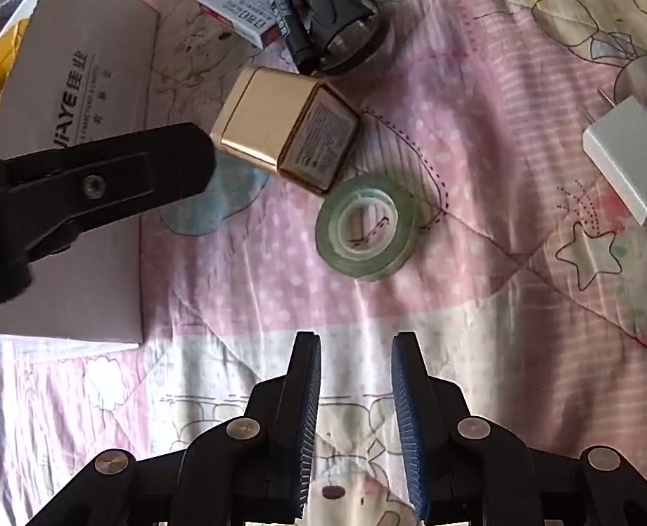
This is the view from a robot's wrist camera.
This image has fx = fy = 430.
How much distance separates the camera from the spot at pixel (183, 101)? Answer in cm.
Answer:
Looks like 29.4 cm.
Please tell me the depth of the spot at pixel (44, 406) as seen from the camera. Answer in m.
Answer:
The camera is 0.348 m from the spot at pixel (44, 406).
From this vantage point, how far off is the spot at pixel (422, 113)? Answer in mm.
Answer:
That's 194 mm.
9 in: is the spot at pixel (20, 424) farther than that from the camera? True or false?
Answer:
True
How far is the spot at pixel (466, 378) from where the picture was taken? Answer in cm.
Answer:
Roughly 16.6 cm from the viewpoint.
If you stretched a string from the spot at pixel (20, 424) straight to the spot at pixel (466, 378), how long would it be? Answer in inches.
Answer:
roughly 19.0 in
